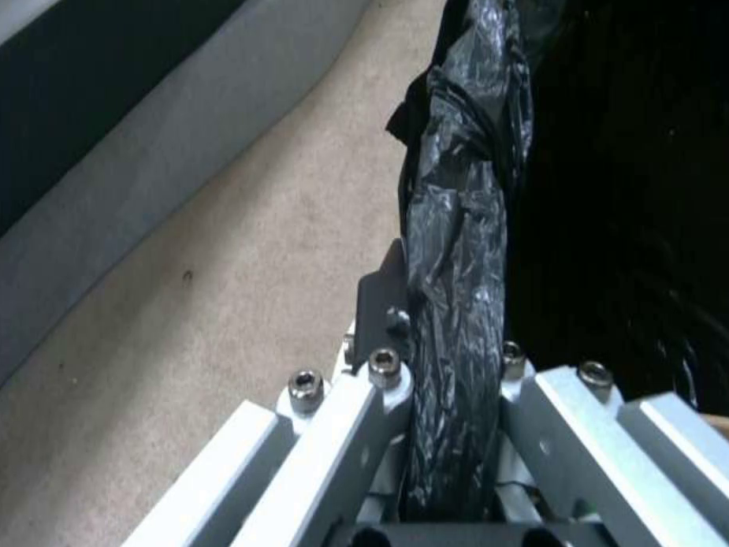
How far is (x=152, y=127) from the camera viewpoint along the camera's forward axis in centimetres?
60.7

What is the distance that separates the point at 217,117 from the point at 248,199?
0.127 metres

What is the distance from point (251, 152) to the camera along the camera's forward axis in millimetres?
744

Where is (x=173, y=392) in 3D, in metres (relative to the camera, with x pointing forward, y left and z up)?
(0.503, 0.250, -0.117)

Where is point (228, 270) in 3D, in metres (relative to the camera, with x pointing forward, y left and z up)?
(0.598, 0.211, 0.003)

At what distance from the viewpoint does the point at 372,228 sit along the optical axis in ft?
1.918

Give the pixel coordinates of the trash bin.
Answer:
(457, 246)

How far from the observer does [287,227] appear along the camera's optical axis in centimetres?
62.0

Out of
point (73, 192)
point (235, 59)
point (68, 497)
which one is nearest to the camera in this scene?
point (68, 497)

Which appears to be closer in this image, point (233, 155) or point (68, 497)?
point (68, 497)

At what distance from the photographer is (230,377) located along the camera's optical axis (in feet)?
1.637

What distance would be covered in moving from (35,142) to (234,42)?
312 millimetres

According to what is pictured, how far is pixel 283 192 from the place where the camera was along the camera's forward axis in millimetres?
663

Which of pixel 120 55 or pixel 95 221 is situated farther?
pixel 95 221

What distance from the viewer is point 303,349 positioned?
1.642 feet

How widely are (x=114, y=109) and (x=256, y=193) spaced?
0.225 meters

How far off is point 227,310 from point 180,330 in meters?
0.071

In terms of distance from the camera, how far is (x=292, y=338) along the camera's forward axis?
512mm
